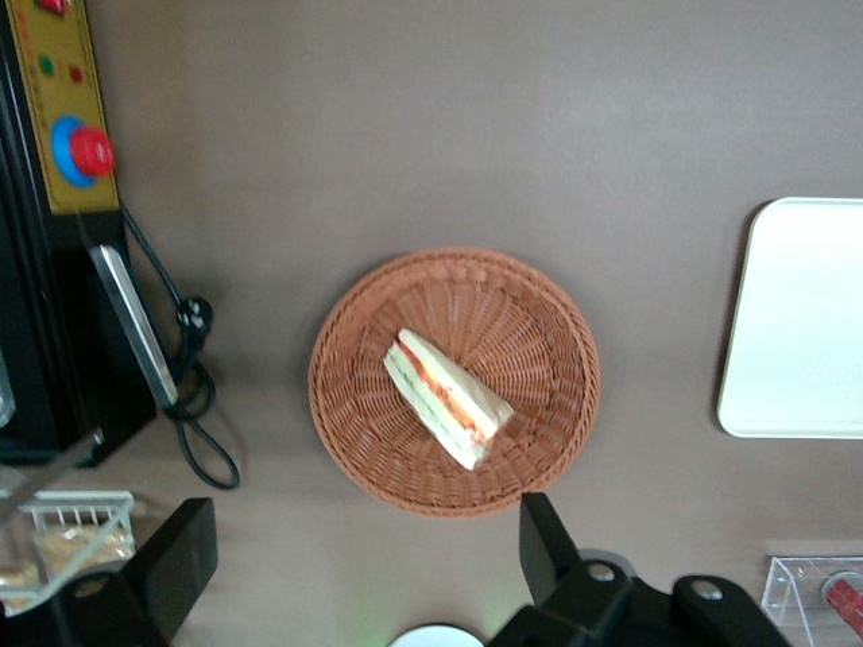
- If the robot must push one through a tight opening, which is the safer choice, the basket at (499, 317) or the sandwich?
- the sandwich
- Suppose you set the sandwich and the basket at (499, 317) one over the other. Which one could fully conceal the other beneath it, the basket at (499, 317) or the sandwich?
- the basket
